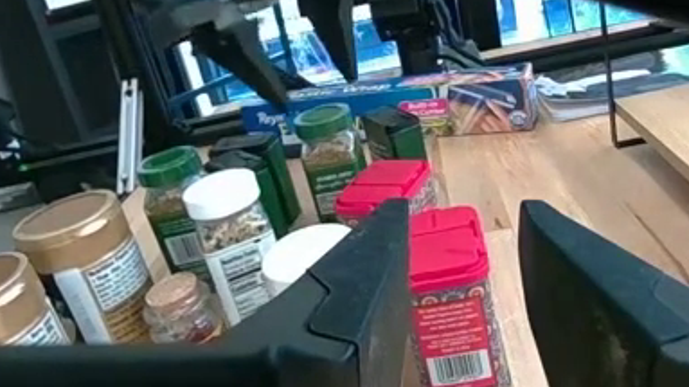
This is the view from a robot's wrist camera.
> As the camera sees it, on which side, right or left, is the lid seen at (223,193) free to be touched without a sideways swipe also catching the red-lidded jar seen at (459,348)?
Left.
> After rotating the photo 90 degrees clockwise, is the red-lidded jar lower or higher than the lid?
Lower.
